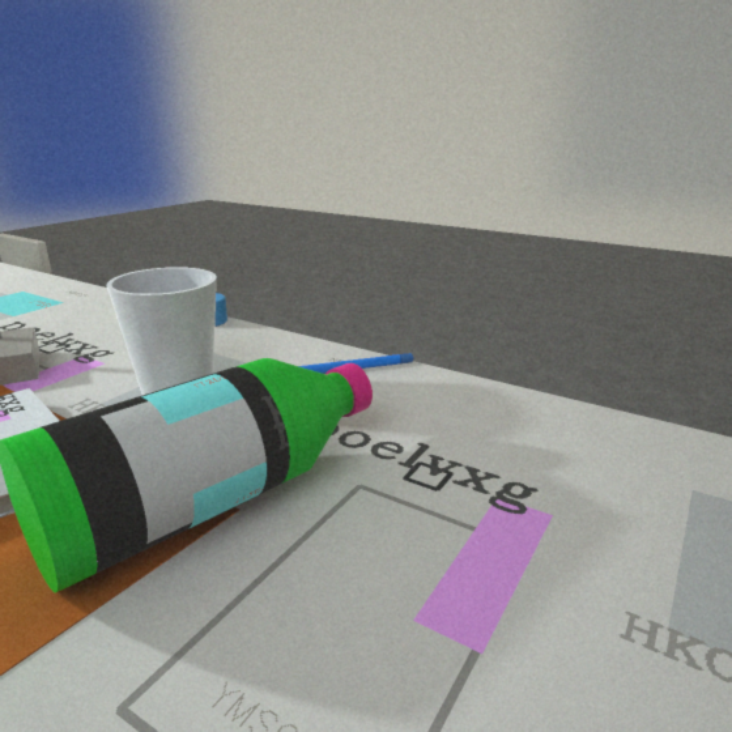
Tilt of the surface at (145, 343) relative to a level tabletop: 83 degrees
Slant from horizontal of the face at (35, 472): 32 degrees
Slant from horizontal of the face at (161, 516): 83 degrees
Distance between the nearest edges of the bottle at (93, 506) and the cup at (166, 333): 2.8 in
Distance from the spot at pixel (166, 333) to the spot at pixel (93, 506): 6.6 in
